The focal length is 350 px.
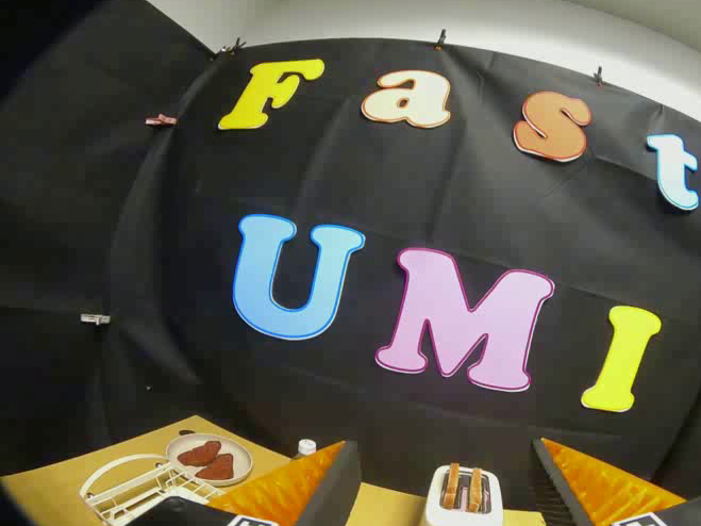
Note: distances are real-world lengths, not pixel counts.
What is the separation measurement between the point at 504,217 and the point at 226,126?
85.2cm

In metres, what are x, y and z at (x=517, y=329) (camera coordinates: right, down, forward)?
(0.345, 0.158, 0.655)

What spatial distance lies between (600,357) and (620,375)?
0.083 m

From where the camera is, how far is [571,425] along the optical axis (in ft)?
1.934

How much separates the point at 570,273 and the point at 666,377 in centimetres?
41.8

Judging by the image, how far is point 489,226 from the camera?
70.7 cm

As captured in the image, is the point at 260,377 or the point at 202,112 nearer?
the point at 260,377

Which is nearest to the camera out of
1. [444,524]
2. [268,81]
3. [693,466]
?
[444,524]

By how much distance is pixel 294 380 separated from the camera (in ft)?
2.522

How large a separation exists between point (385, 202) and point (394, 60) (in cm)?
52.6

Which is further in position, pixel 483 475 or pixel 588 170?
pixel 588 170

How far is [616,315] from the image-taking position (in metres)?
0.605

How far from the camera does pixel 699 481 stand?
1.306 ft

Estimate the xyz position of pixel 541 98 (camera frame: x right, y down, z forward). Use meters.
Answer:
(0.451, -0.521, 0.722)

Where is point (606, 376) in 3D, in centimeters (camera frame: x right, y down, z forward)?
(56.7, 28.9, 58.9)

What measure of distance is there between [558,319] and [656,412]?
42.0cm

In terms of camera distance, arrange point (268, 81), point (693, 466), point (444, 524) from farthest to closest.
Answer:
point (268, 81) > point (693, 466) > point (444, 524)

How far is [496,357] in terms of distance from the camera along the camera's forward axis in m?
0.657

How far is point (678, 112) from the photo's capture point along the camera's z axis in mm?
609

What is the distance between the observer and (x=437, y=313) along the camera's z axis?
70.1cm

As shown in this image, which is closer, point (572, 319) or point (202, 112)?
point (572, 319)

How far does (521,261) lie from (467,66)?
2.120ft

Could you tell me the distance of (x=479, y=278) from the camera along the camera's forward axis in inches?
27.32
